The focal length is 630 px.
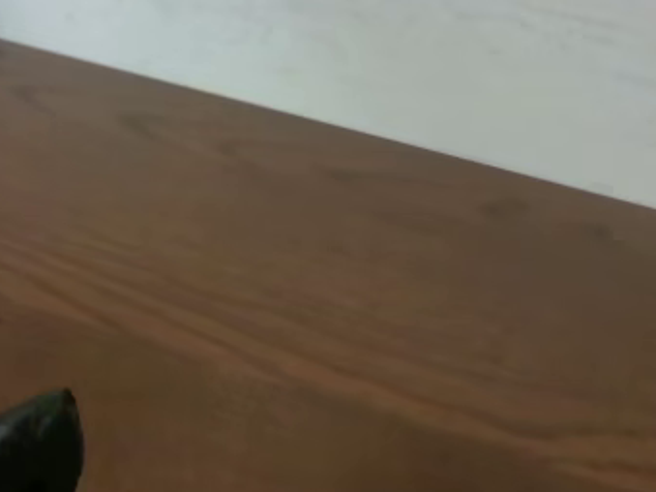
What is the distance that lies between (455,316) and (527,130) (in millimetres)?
246

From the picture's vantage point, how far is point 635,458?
31.5 centimetres

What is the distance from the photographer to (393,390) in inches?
13.30

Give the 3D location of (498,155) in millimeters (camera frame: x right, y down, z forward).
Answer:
(163, -86, 583)

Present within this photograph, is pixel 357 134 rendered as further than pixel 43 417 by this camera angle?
Yes

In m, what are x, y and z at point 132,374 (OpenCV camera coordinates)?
(-0.096, 0.064, 0.329)

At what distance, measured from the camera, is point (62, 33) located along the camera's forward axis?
0.669 m

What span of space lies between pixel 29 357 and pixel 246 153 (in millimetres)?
266

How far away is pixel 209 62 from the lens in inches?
24.86

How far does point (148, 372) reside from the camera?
0.331 m

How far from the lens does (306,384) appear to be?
0.336 metres

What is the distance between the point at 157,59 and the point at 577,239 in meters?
0.445

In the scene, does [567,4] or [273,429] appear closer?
[273,429]

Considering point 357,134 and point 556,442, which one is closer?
point 556,442

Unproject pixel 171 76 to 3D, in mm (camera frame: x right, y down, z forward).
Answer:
(-158, -174, 653)

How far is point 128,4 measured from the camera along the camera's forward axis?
62.9 centimetres

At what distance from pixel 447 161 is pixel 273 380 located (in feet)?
1.073

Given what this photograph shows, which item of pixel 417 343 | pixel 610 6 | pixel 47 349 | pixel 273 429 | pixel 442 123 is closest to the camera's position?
pixel 273 429

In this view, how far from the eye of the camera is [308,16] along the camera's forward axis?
1.889ft

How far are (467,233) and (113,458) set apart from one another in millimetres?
299

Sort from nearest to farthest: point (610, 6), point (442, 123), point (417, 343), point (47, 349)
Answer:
point (47, 349)
point (417, 343)
point (610, 6)
point (442, 123)

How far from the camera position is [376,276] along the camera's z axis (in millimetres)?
422

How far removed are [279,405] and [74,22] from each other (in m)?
0.514
